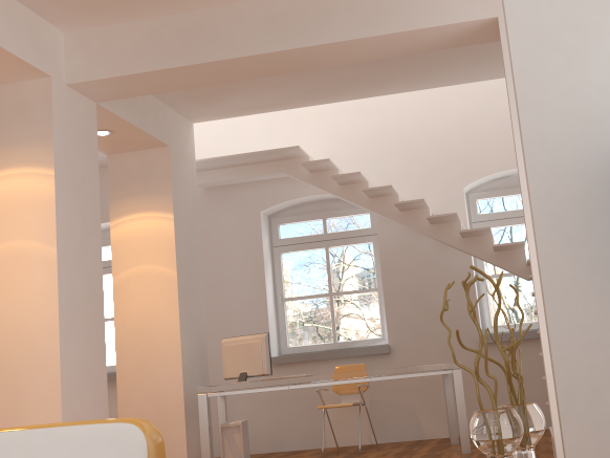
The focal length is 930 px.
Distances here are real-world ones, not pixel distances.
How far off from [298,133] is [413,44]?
4.08 m

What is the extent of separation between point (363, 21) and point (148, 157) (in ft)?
10.5

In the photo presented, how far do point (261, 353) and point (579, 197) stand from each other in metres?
5.19

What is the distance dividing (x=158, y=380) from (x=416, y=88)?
366cm

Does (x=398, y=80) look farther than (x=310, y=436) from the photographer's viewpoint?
No

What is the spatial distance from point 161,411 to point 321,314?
4.19m

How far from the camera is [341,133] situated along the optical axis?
1043 cm

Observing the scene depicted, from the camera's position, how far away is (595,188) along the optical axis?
137 inches

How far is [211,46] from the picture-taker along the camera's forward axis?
21.7ft

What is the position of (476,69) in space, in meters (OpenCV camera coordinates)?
(1.59, -1.48, 8.52)

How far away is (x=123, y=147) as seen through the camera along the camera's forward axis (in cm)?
870

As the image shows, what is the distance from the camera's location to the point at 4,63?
6326mm

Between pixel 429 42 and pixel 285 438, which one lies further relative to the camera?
pixel 285 438

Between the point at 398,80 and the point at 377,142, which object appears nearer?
the point at 398,80

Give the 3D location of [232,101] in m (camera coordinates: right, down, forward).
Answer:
(-0.70, -1.22, 8.89)

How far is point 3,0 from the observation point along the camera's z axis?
612 centimetres

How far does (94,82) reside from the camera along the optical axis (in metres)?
6.85

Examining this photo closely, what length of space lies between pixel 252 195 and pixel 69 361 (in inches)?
174

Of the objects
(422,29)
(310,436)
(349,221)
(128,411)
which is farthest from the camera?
(349,221)

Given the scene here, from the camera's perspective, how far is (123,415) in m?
8.55

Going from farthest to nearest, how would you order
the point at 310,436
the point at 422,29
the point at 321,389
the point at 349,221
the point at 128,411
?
the point at 349,221 → the point at 310,436 → the point at 321,389 → the point at 128,411 → the point at 422,29

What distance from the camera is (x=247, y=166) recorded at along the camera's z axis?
9.92 meters

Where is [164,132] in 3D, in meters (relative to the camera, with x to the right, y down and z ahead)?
(-1.31, -0.90, 8.70)
